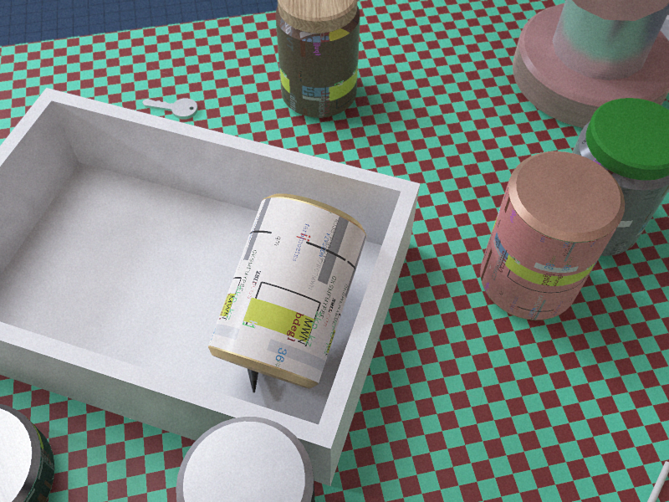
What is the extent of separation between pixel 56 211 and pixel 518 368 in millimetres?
381

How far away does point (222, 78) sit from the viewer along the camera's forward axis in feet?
2.175

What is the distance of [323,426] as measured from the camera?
0.399 meters

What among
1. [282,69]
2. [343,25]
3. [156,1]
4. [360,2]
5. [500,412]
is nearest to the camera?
[500,412]

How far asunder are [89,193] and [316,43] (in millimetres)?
223

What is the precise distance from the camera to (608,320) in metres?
0.523

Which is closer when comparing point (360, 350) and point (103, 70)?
point (360, 350)

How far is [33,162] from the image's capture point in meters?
0.539

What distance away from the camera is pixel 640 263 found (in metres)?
0.551

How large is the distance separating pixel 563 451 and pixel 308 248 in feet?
0.718

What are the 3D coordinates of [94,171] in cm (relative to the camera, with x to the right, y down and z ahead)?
(-20.3, -6.8, 59.5)

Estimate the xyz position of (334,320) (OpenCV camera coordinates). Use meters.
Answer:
(0.000, 0.044, 0.444)

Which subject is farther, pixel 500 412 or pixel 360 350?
pixel 500 412

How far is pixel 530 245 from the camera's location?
451mm

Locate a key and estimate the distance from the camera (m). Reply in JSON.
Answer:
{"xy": [176, 108], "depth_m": 0.635}

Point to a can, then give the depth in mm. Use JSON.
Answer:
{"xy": [549, 233], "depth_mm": 435}

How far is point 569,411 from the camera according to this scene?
48.4 cm

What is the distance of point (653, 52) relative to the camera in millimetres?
636

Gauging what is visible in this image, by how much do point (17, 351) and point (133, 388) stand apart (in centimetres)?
8.0
